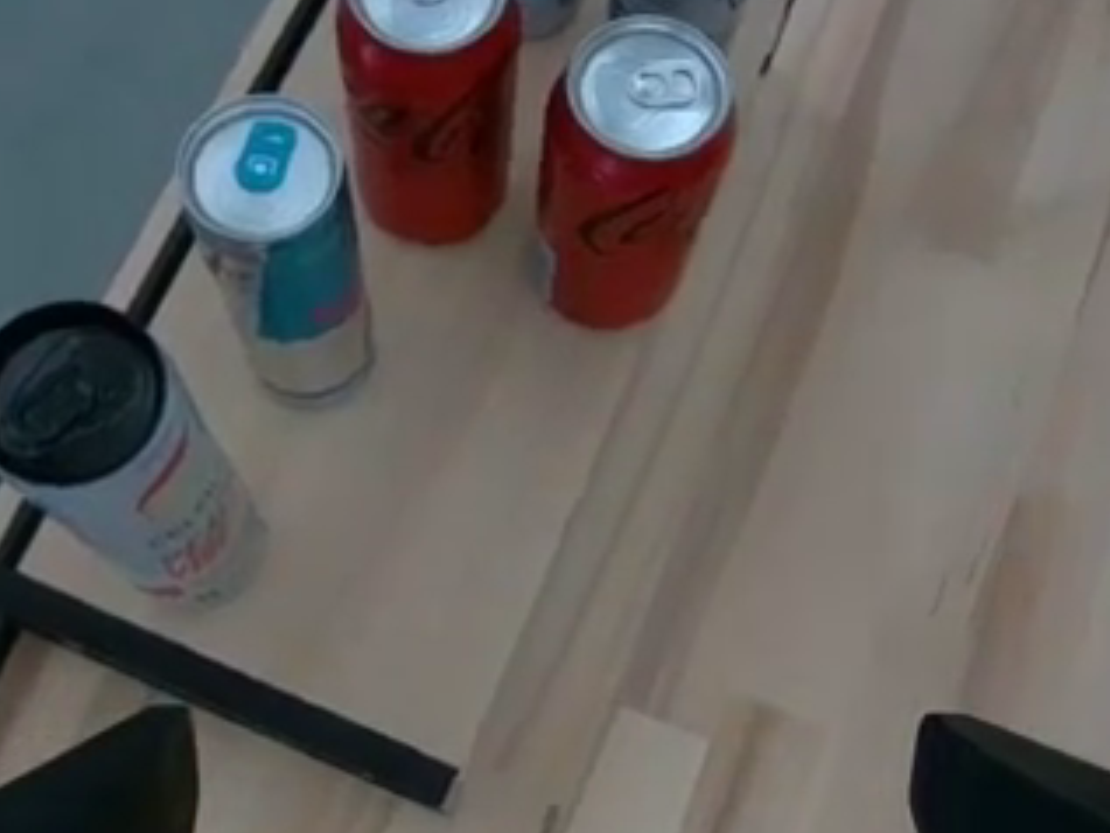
Width across the blue-topped can near (260, 159), please.
Options: 0.024m | 0.049m
0.049m
